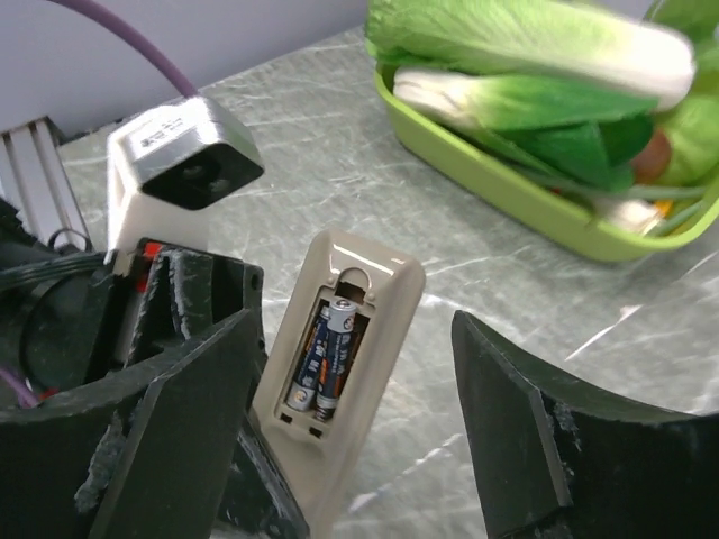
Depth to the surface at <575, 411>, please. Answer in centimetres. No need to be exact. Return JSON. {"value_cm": 7}
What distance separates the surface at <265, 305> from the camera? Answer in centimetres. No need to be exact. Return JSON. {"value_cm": 42}
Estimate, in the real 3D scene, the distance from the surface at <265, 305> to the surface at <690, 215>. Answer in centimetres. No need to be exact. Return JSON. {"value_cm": 40}
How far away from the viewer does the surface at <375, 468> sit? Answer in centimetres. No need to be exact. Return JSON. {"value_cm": 36}
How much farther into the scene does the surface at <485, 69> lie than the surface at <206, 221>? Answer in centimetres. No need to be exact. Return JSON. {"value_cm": 19}
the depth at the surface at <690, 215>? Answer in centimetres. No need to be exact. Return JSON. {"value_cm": 40}
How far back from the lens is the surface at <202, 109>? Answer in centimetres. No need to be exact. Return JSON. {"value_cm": 17}
